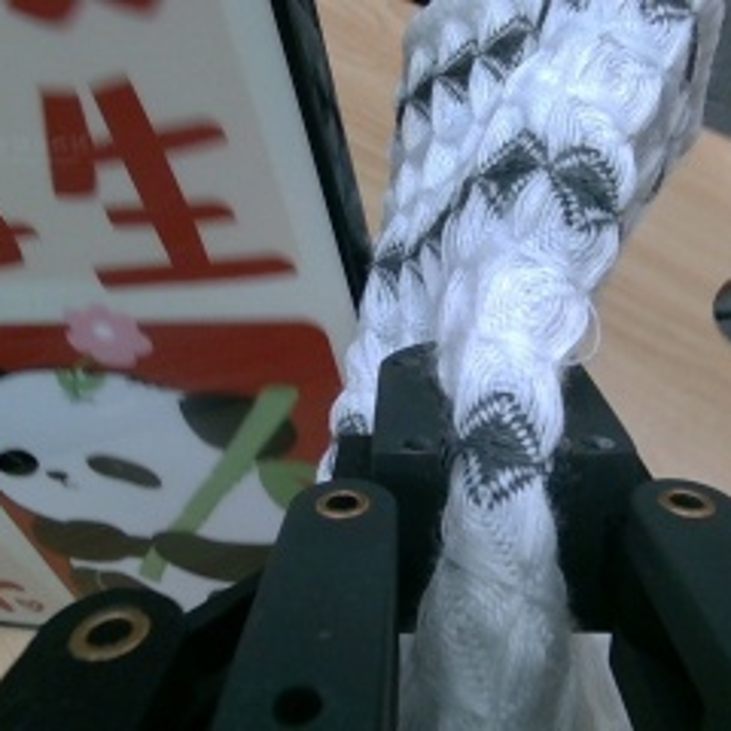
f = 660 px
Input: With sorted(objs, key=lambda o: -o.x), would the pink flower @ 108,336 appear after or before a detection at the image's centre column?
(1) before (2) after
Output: (2)
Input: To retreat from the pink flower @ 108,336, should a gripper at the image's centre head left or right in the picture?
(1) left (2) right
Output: (2)
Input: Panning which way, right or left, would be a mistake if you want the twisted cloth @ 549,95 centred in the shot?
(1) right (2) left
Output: (2)
